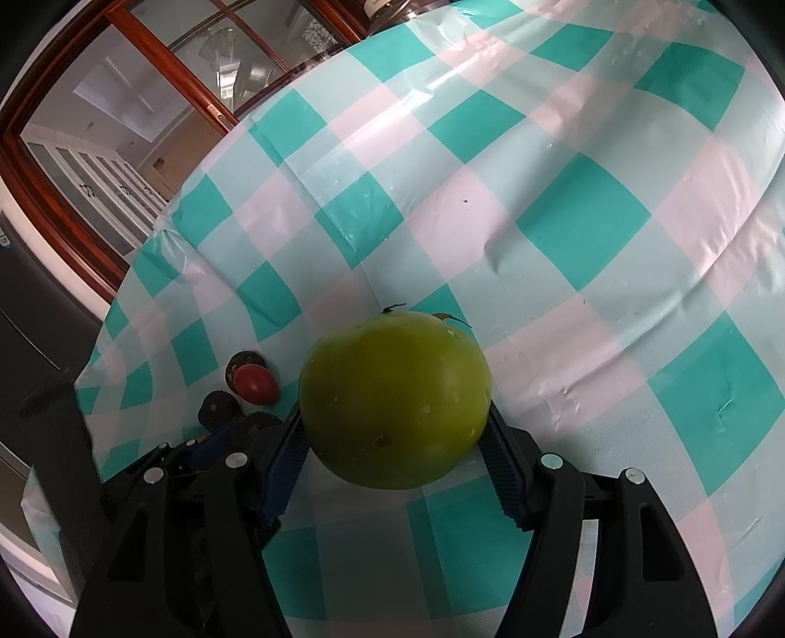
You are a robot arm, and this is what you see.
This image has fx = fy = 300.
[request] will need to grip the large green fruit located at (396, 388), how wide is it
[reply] I'd put it at 63 mm.
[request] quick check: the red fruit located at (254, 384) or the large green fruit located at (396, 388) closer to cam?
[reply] Going with the large green fruit.
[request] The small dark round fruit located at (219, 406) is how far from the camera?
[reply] Around 228 mm.
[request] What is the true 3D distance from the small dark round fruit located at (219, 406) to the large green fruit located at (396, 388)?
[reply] Straight line: 220 mm.
